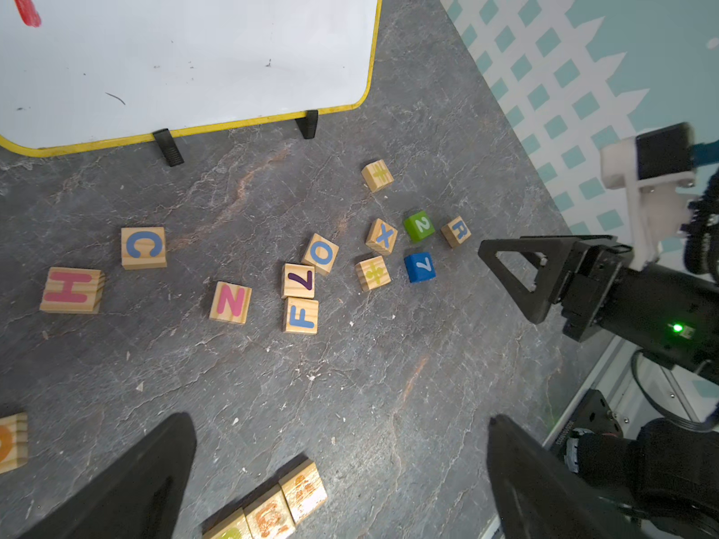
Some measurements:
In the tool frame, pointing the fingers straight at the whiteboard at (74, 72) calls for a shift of 7 in left and 4 in up.
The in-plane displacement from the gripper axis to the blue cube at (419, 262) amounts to 4 in right and 3 in down.
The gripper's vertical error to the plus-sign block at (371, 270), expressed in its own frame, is 3 in down.
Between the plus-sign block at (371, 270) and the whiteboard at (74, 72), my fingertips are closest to the plus-sign block.
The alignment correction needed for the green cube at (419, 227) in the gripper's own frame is 4 in right and 2 in down.
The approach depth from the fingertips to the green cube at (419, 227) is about 11 in.
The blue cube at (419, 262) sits 11 in from the gripper's fingertips.
